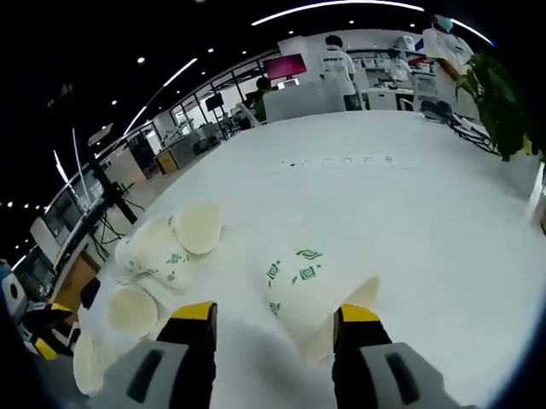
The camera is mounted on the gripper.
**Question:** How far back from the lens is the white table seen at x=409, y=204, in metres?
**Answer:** I'd estimate 0.190m.

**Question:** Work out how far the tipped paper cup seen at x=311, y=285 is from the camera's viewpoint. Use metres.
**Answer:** I'd estimate 0.095m.

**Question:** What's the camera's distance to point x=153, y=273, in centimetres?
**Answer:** 17.7cm.

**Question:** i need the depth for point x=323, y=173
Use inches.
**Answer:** I'd say 12.3in.

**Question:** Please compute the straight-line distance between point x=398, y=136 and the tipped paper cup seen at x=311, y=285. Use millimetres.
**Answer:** About 483mm, straight-line.

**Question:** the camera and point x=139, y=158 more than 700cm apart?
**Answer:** No.

